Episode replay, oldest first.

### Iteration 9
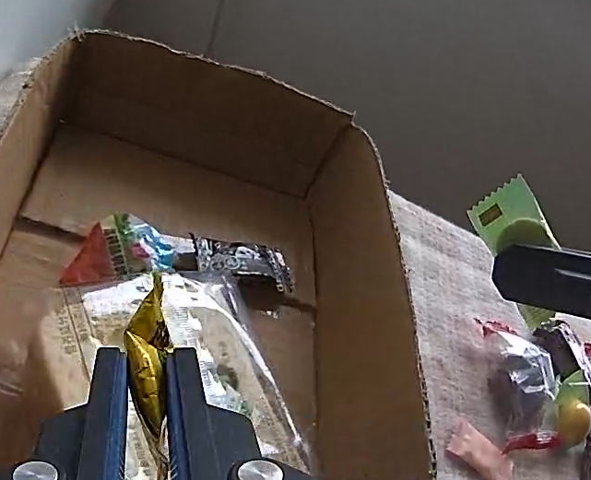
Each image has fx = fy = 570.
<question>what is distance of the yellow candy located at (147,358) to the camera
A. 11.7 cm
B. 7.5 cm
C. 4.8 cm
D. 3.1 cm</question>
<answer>A</answer>
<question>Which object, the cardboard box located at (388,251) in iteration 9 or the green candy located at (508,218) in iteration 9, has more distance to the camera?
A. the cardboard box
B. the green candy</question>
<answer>A</answer>
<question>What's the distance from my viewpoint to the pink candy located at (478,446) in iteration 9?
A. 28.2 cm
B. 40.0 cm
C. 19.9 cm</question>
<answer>A</answer>

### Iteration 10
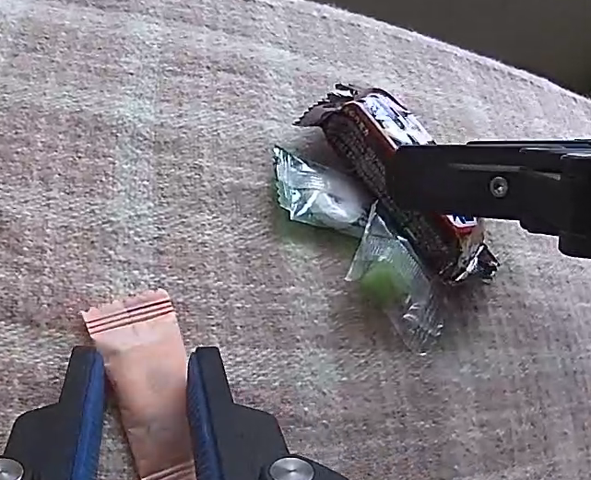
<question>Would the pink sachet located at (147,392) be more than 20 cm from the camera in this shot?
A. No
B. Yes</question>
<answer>A</answer>

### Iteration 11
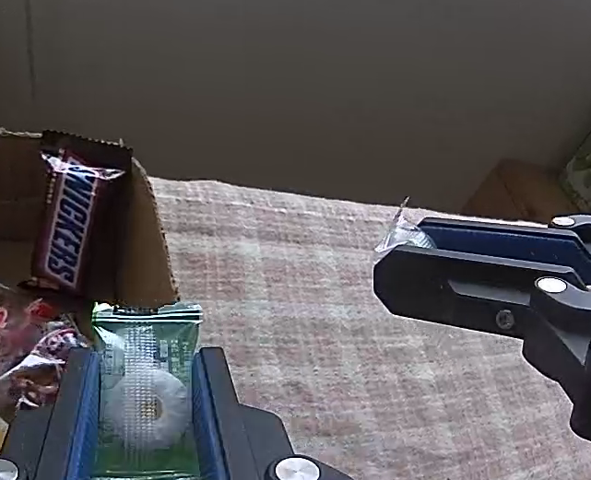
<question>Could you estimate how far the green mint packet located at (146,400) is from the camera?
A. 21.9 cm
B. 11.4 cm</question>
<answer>B</answer>
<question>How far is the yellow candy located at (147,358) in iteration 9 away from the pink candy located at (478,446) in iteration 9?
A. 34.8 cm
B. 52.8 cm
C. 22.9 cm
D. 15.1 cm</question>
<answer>C</answer>
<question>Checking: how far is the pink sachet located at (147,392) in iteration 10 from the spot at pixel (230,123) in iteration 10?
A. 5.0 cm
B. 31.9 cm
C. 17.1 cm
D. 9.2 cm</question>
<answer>D</answer>
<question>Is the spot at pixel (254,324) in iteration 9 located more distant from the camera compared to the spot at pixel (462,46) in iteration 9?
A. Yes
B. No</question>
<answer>B</answer>
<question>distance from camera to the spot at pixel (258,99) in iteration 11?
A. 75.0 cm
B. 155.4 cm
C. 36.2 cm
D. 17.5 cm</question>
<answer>A</answer>
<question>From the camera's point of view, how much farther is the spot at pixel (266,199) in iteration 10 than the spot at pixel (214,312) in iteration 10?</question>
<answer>2.5 cm</answer>
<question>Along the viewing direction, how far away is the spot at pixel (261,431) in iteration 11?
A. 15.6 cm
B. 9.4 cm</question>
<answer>B</answer>
